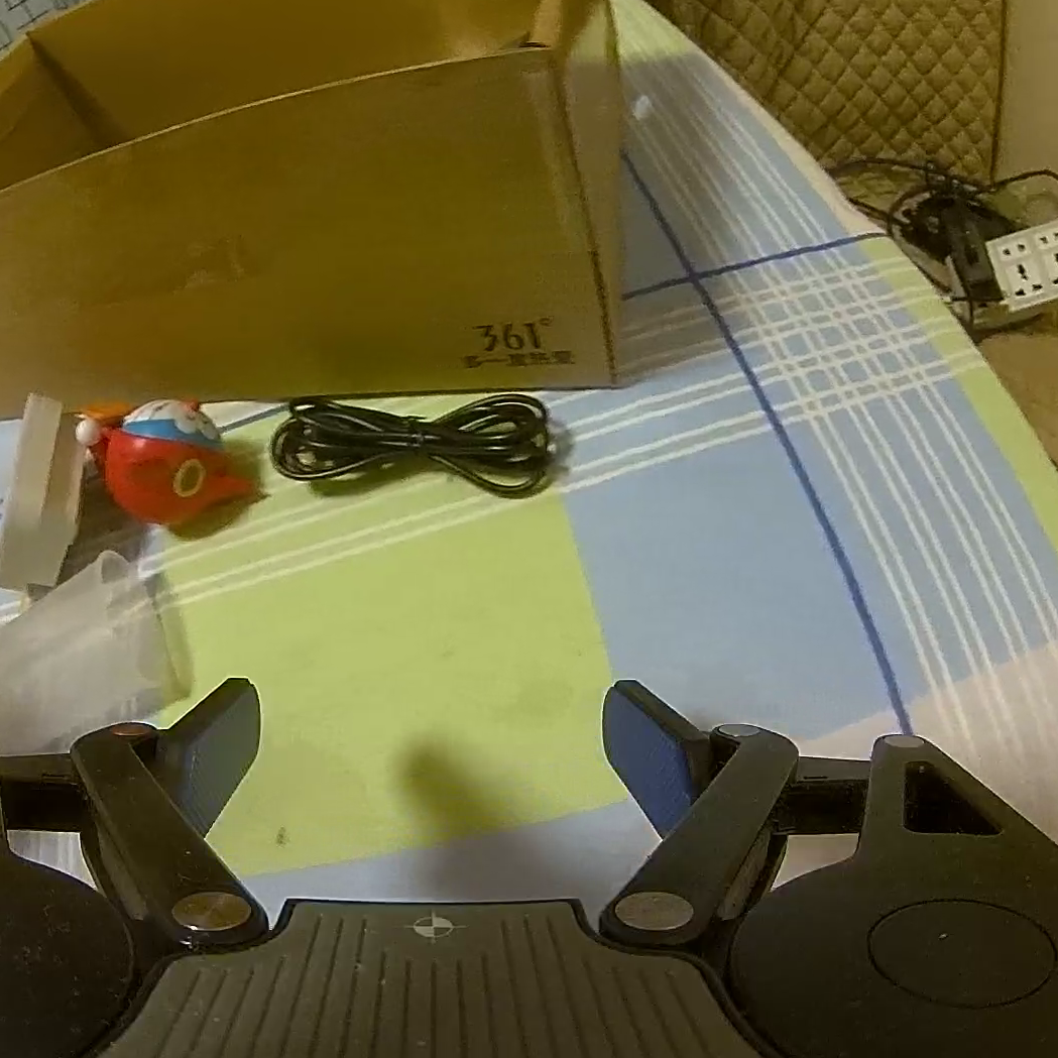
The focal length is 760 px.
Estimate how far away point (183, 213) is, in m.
0.20
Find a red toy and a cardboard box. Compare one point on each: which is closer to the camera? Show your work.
Red toy: at (161, 459), depth ~ 24.7 cm
Cardboard box: at (352, 177), depth ~ 18.7 cm
Depths: 18.7 < 24.7
Answer: cardboard box
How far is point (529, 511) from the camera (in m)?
0.24
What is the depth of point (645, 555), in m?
0.22
